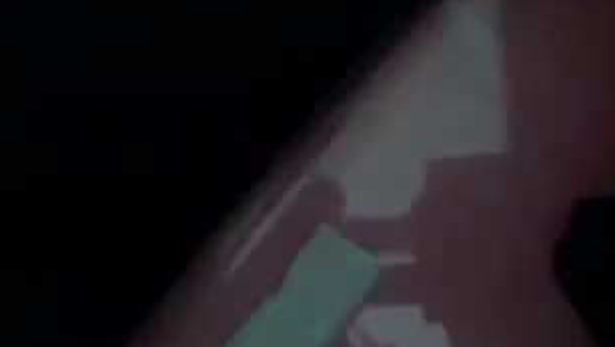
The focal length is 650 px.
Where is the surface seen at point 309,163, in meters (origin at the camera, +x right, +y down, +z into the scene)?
(0.000, -0.002, 0.105)

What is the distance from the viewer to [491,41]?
0.11m

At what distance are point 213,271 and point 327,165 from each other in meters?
0.03

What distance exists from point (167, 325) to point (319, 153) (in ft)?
0.12

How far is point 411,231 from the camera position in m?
0.11

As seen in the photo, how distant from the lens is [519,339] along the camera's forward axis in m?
0.11

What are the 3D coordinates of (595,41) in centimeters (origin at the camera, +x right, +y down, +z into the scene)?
(4.8, -2.2, 10.9)

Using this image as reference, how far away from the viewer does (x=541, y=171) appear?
0.11 metres

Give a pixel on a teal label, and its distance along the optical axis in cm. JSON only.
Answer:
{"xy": [295, 325], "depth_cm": 10.7}

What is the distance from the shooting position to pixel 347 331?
0.354ft

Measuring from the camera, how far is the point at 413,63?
105mm

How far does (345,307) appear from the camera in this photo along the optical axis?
107mm

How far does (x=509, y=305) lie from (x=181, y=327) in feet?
0.18

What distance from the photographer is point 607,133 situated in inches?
4.32

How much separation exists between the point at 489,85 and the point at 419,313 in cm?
3.9
